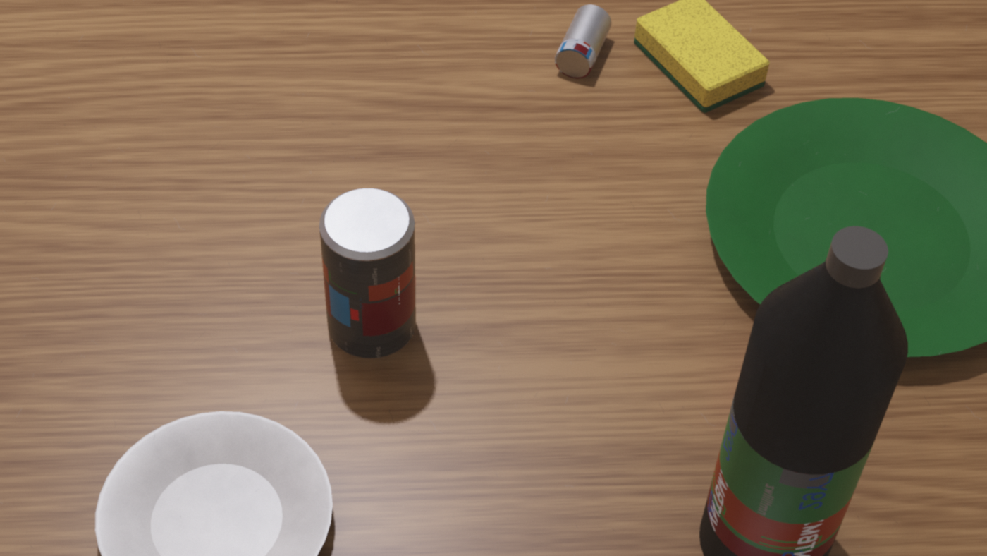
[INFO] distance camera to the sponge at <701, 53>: 4.4 ft
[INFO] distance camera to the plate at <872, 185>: 4.2 ft
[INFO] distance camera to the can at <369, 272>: 3.5 ft
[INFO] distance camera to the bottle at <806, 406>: 2.9 ft
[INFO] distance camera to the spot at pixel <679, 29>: 4.5 ft
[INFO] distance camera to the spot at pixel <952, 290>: 4.0 ft
